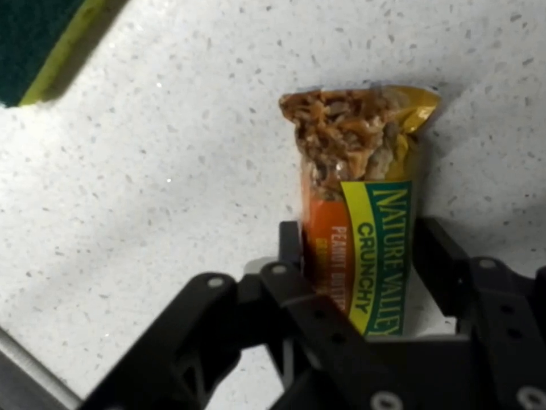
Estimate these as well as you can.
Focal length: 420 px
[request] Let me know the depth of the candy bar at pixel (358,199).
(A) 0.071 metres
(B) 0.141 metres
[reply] B
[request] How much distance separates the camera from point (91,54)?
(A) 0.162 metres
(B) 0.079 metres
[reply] A
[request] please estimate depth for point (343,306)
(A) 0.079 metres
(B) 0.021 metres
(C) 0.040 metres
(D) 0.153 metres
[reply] D
